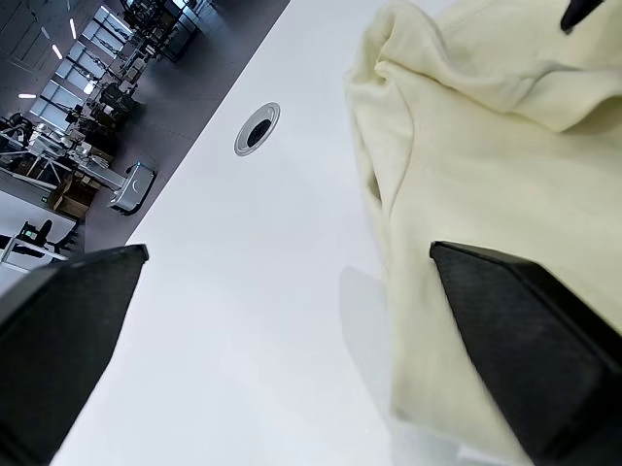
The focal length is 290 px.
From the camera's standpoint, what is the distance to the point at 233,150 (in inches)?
12.05

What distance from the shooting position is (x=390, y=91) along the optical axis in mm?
167

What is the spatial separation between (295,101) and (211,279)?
175 mm

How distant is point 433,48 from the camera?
0.15 m

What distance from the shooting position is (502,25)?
0.479 feet

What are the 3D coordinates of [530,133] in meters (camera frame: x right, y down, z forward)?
(0.085, -0.042, 0.112)

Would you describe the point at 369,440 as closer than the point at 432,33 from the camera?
Yes

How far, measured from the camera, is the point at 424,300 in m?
0.10

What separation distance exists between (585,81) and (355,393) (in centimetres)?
13.8

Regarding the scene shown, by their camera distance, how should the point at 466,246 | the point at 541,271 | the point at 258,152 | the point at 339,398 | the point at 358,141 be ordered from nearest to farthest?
the point at 541,271, the point at 466,246, the point at 339,398, the point at 358,141, the point at 258,152

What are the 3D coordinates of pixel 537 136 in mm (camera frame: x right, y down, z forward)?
(87, -40, 110)

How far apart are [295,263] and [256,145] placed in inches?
6.16

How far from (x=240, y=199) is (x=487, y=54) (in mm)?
189

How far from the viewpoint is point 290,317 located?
15.8cm

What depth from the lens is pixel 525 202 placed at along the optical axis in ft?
0.34

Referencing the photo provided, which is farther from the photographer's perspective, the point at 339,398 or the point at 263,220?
the point at 263,220

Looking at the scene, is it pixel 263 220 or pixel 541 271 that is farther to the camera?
pixel 263 220

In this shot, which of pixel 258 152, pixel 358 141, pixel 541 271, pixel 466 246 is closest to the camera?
pixel 541 271

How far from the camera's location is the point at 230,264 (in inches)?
8.53

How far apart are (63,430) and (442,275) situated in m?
0.10

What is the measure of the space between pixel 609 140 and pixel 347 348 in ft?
0.39

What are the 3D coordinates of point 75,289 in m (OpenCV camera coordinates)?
(-0.051, 0.010, 0.065)

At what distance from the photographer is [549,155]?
105 mm
